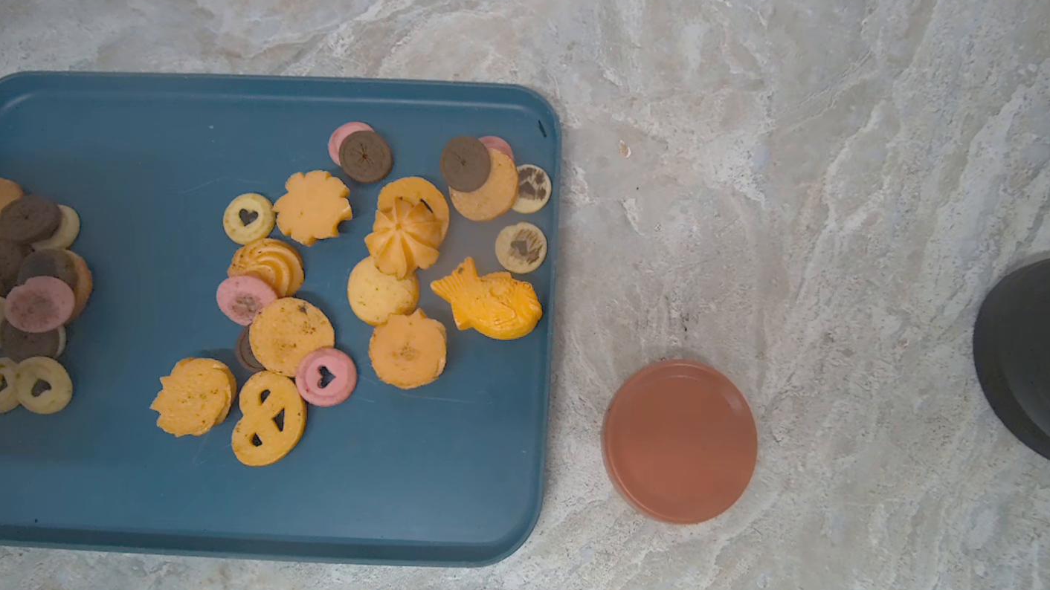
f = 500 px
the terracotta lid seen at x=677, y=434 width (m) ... 0.08
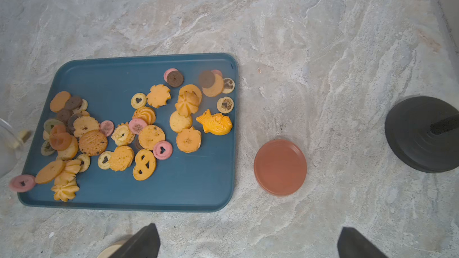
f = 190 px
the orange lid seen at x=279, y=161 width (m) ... 0.08
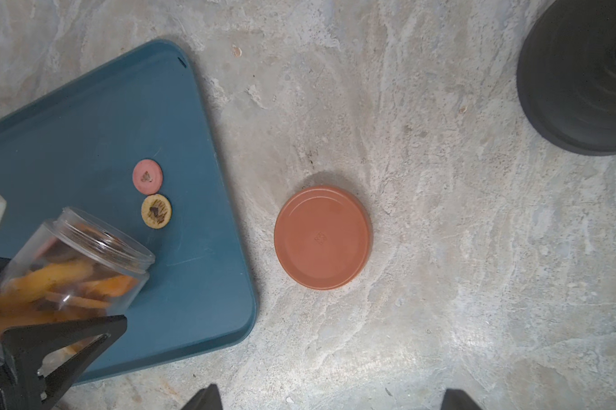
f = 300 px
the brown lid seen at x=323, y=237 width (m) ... 0.08
